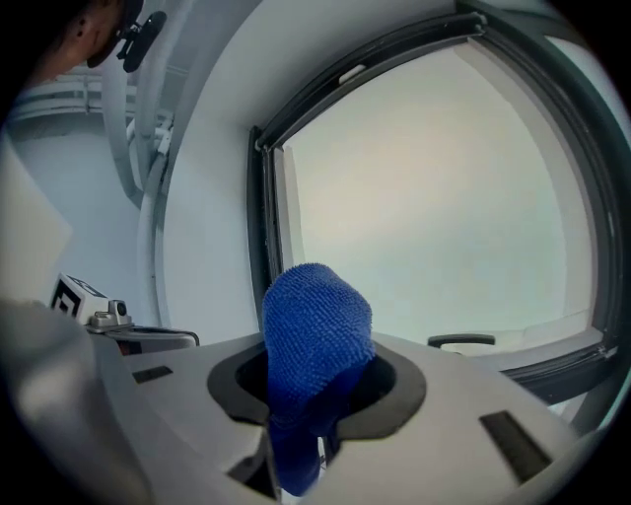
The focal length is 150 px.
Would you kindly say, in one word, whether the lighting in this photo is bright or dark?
Bright
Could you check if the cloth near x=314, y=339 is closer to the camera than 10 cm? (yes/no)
yes
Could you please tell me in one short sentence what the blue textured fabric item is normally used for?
Fabric like this is normally used for wiping and cleaning surfaces.
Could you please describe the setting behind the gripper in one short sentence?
It is a pale interior with a large dark-framed window or panel and light-coloured pipes on the left.
